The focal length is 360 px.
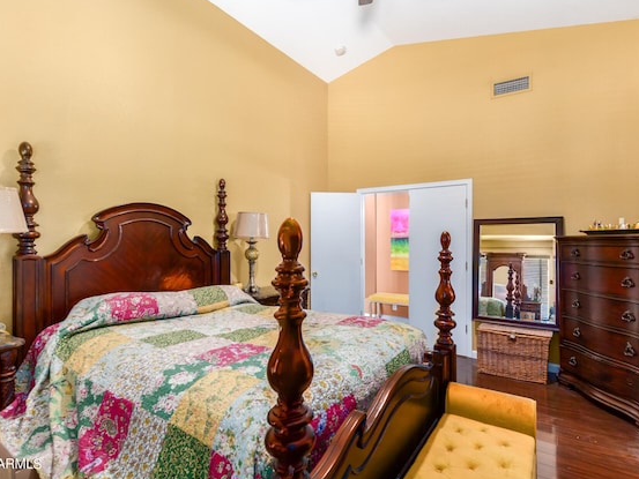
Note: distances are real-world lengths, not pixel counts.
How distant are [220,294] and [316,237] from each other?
1938 millimetres

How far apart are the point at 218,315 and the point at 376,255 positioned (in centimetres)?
377

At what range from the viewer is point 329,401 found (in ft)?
4.11

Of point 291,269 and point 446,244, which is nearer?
point 291,269

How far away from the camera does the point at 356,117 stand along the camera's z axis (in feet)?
15.6

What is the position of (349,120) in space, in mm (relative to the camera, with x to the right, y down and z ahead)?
(409, -1605, 4821)

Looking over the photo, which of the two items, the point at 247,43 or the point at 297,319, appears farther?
the point at 247,43

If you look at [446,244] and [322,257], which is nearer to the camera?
[446,244]

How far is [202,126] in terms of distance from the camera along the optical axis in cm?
333

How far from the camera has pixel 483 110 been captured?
386cm

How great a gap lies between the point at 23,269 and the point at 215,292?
117 centimetres

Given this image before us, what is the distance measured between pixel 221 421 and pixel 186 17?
334 cm

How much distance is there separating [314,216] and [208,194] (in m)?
1.56

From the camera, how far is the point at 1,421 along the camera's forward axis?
1.85 m

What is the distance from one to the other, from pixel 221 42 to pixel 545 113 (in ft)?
10.7

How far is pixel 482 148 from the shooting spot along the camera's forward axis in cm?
385

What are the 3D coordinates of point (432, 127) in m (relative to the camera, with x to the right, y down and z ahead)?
(1.34, -1.32, 4.18)

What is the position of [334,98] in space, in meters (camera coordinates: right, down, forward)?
(0.21, -1.95, 4.94)

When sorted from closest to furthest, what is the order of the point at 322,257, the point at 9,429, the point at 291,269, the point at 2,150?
1. the point at 291,269
2. the point at 9,429
3. the point at 2,150
4. the point at 322,257

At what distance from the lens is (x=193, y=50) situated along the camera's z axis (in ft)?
10.6

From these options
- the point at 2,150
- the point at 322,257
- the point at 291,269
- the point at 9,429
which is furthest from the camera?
the point at 322,257

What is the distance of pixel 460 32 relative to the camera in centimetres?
386

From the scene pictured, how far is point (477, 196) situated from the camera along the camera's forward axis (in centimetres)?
386
